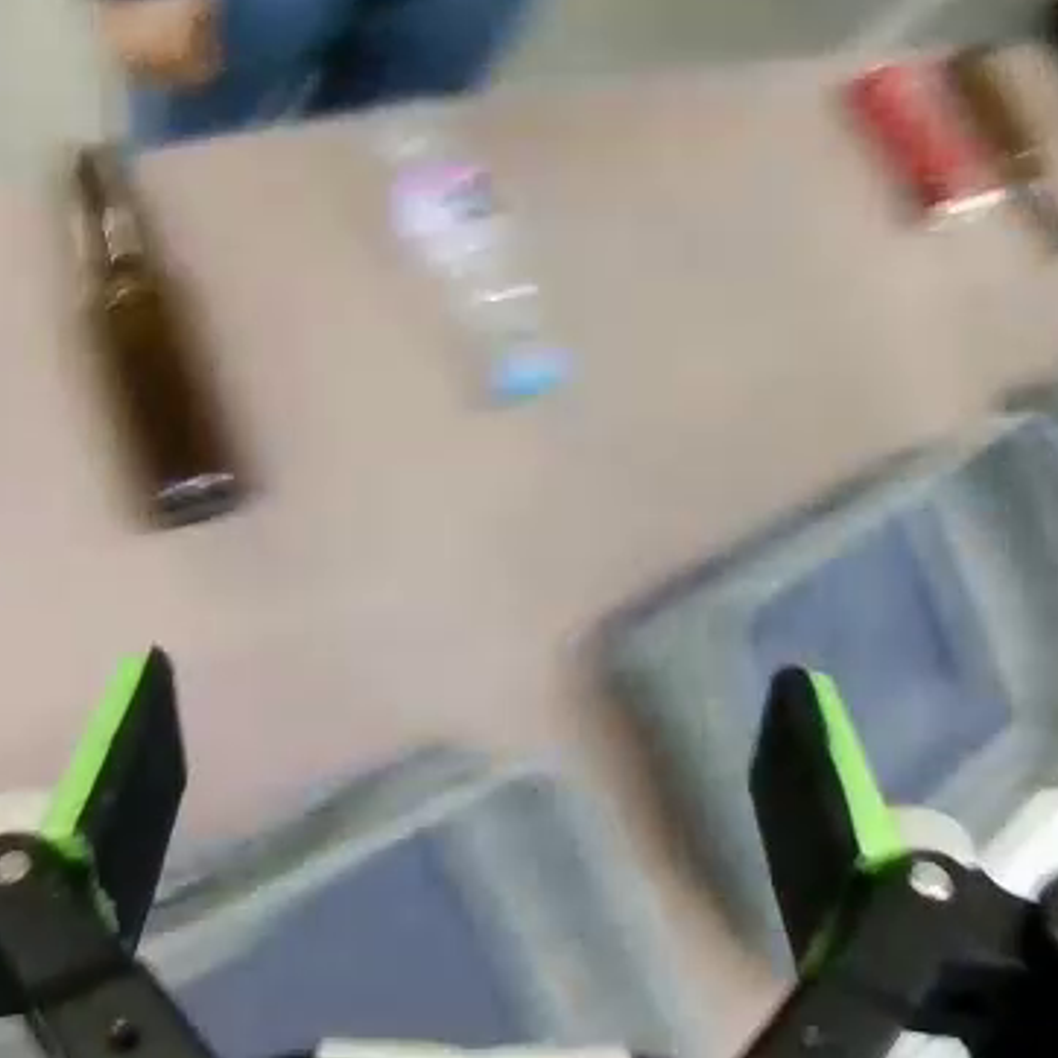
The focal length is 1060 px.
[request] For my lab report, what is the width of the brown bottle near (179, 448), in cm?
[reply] 4.6
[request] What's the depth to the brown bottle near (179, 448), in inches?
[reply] 18.5
